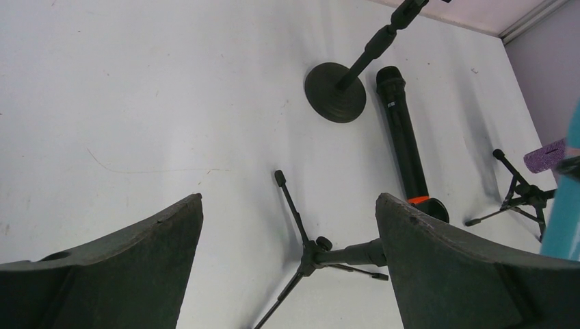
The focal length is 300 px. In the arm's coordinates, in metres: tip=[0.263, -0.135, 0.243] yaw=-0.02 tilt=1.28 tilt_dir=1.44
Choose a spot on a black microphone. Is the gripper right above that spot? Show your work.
Black microphone: at (389, 78)
Where the gripper would land: (223, 250)
Gap right in the picture ≈ 0.249 m
Gap up in the picture ≈ 0.288 m
Picture right, in the arm's axes = (cos(yaw), sin(yaw)) = (cos(-0.02), sin(-0.02)) = (1.000, -0.020)
Picture up, in the arm's axes = (-sin(yaw), cos(yaw)) = (0.020, 1.000)
Move = gap right * picture right + gap up * picture up = 0.249 * (1.000, -0.020) + 0.288 * (0.020, 1.000) = (0.255, 0.283) m
Target = tip + move = (0.263, -0.135) + (0.255, 0.283) = (0.518, 0.148) m
Distance to move = sqrt(0.255^2 + 0.283^2) = 0.381 m
Lined up (within 0.02 m)? 0.381 >= 0.02, so no
